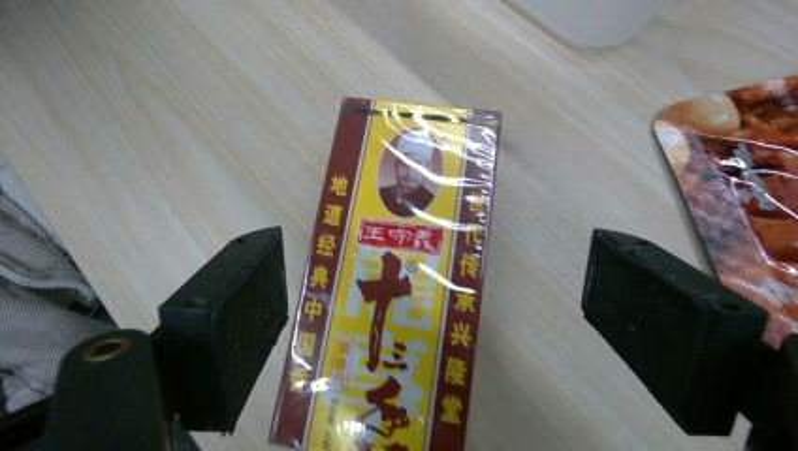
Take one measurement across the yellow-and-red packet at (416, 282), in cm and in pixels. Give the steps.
Physical span ≈ 5.6 cm
Edges: (308, 269), (480, 290)
Span in the image = √((480 - 308)² + (290 - 269)²) = 173 px
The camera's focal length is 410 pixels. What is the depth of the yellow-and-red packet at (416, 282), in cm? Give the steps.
Depth = focal length · physical span / span in the image = 410 · 5.6 / 173 = 13.3 cm
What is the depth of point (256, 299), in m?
0.08
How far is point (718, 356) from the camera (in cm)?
6.5
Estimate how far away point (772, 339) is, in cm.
13.4
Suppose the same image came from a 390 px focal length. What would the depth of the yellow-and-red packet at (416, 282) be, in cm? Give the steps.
Depth = focal length · physical span / span in the image = 390 · 5.6 / 173 = 12.6 cm
